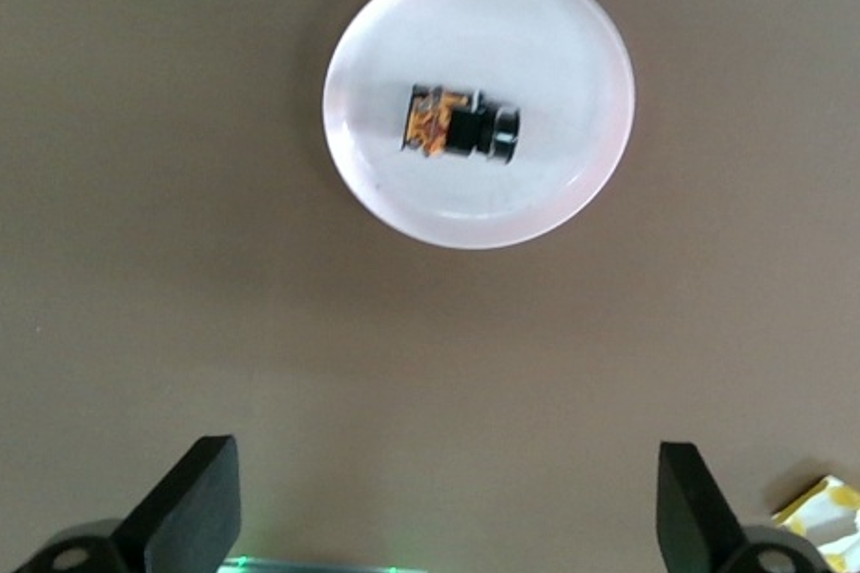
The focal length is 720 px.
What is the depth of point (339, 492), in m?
0.594
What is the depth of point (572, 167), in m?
0.460
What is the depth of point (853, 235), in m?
0.518
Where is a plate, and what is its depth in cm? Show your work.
Pixel: (500, 28)
Edges: (324, 102), (633, 102)
Apparent size = 633 − 324 = 309 px
Real size ≈ 18.4 cm
Depth = focal length × real size / apparent size = 720 × 18.4 / 309 = 42.9 cm
